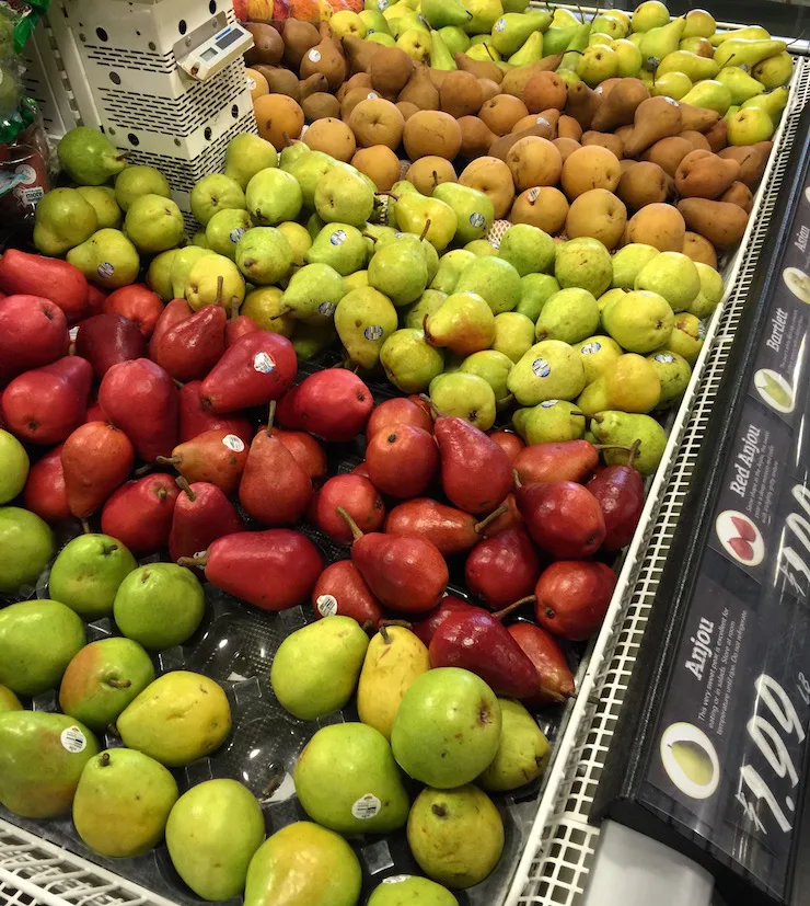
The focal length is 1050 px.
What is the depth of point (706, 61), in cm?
138.7
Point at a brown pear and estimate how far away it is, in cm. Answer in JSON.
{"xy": [715, 220], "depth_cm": 116.6}
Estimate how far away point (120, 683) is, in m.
0.774
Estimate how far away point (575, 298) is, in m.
1.014
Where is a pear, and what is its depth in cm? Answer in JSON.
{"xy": [123, 803], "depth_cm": 71.4}
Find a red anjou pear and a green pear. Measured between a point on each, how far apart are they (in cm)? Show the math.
Red anjou pear: at (262, 566), depth ≈ 83.9 cm
Green pear: at (215, 837), depth ≈ 70.2 cm
Difference in the image plane ≈ 16.7 cm
Depth difference = 83.9 - 70.2 = 13.7 cm
Straight-line distance = √(difference in the image plane² + depth difference²) = √(16.7² + 13.7²) = 21.6 cm
